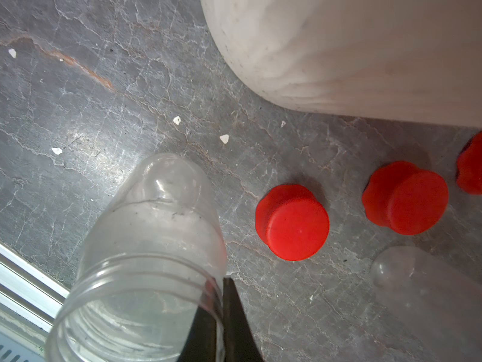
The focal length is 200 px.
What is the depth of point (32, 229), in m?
0.209
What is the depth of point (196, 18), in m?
0.175
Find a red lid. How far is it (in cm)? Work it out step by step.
Location: (291, 215)
Edge pixels: (267, 245), (316, 200)
Span in the image = √((316 − 267)² + (245 − 200)²) = 67 px
Physical span ≈ 6.2 cm
Depth = focal length × physical span ÷ span in the image = 200 × 6.2 ÷ 67 = 18.5 cm
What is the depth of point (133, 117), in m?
0.190
